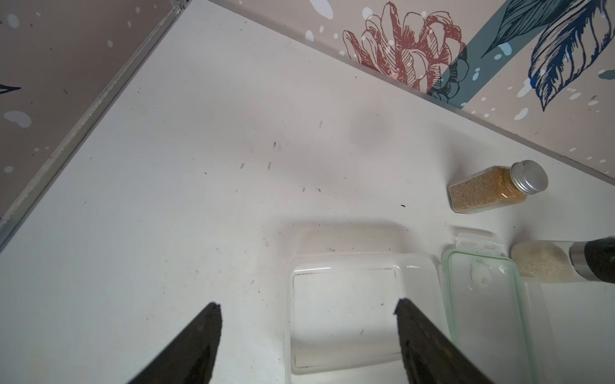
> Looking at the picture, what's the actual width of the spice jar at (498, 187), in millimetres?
approximately 56 millimetres
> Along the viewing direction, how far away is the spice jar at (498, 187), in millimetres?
approximately 306 millimetres
